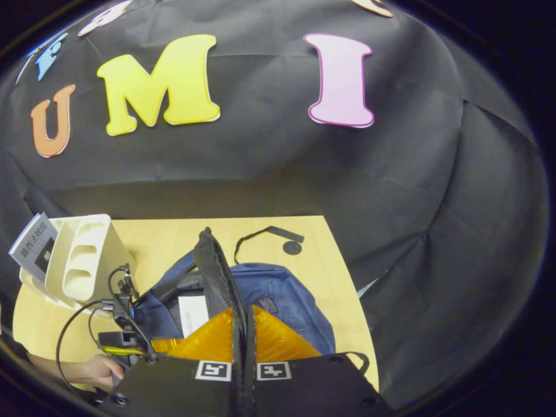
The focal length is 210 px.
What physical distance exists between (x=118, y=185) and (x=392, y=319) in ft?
4.02

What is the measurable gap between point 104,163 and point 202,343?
735 mm

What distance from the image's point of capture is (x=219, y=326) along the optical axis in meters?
0.10

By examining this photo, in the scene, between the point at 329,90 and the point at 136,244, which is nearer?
the point at 329,90

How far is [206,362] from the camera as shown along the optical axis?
0.06m

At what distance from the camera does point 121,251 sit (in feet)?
1.35

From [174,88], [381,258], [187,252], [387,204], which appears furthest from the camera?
[381,258]

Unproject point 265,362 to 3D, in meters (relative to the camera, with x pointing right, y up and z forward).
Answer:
(-0.002, -0.073, 0.064)

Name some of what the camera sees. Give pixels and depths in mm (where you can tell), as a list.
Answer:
- schoolbag (283, 295): 407 mm
- white bookshelf (85, 257): 294 mm
- wooden table (170, 233): 627 mm
- grey book (35, 245)

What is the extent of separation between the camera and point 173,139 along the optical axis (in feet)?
1.64

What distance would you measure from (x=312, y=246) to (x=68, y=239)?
0.74 m

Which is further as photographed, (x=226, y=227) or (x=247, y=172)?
(x=226, y=227)

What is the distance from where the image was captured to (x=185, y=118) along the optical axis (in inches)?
18.39

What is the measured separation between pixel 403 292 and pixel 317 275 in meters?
0.48

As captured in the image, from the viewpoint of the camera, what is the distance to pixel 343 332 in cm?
37.6

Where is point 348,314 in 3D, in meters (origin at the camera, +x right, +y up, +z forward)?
(0.184, -0.276, 0.420)

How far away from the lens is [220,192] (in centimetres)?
62.6

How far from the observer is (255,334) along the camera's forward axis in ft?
0.29
